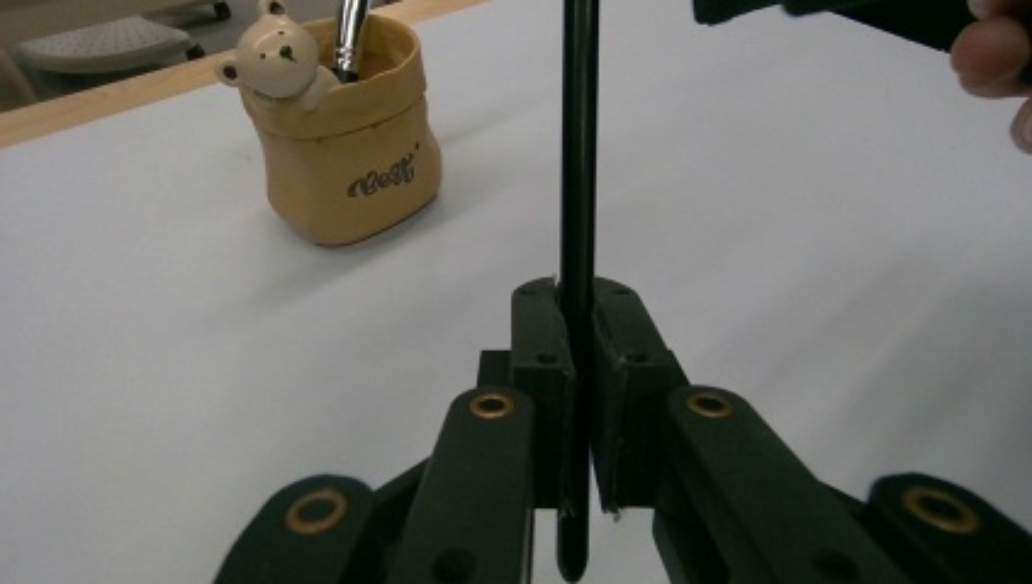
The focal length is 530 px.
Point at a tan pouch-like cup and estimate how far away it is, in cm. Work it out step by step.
Position in the image: (354, 152)
Edges: (264, 154), (426, 111)
Span in the image = sqrt((426 - 264)**2 + (154 - 111)**2) = 168 px
Real span ~ 7.3 cm
Distance = focal length * real span / span in the image = 530 * 7.3 / 168 = 23.0 cm
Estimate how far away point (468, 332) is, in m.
0.223
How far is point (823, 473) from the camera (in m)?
0.182
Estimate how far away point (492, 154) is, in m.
0.304
